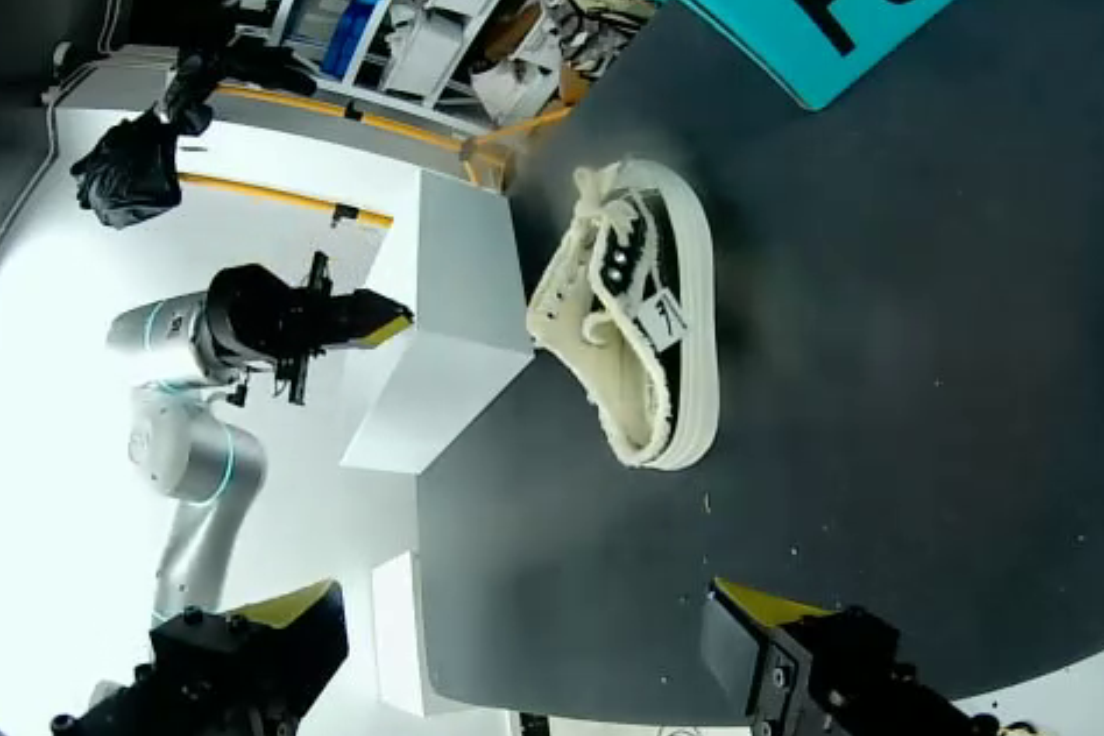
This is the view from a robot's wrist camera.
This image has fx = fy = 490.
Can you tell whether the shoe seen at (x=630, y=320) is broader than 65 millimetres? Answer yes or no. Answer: Yes.
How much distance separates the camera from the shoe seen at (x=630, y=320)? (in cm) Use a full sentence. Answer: In this image, the depth of the shoe seen at (x=630, y=320) is roughly 29.5 centimetres.
